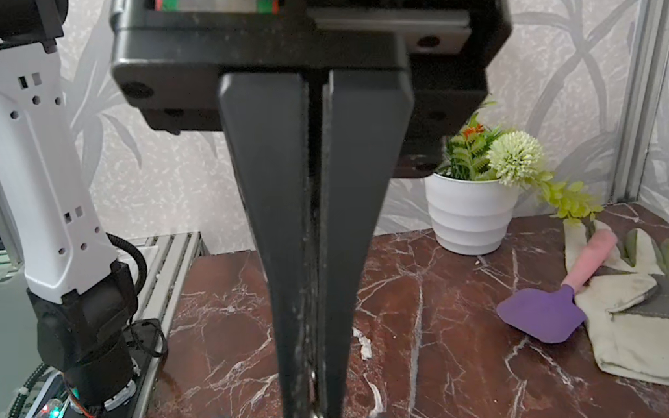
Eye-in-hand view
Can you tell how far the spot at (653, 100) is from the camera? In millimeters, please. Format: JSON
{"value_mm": 717}
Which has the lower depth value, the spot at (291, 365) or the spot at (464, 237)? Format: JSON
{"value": "spot at (291, 365)"}
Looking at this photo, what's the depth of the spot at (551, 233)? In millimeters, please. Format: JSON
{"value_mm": 677}
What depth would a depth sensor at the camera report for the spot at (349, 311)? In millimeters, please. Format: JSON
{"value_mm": 104}
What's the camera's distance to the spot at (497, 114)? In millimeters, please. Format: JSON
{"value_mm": 732}
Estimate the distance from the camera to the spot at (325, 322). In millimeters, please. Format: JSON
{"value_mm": 103}
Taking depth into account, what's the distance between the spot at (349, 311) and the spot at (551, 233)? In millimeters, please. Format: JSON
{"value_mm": 651}
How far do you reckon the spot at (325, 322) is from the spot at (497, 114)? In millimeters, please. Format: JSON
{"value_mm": 701}
